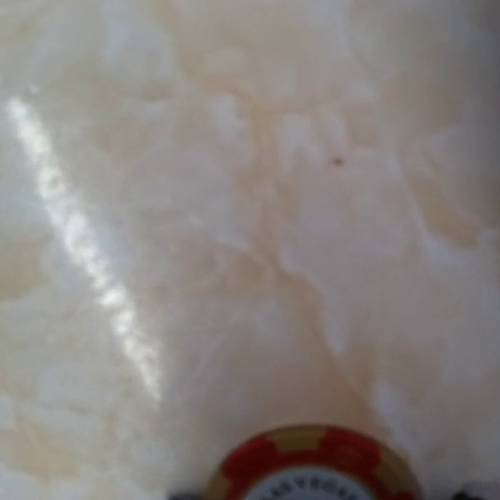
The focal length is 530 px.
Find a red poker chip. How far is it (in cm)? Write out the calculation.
Position in the image: (306, 463)
Opposite edges: (222, 463), (403, 463)
Size in the image = 403 - 222 = 181 px
Actual size ≈ 3.3 cm
Distance from the camera = focal length × actual size / size in the image = 530 × 3.3 / 181 = 9.7 cm
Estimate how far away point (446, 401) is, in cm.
9.0
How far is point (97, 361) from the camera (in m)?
0.089
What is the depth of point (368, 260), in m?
0.086
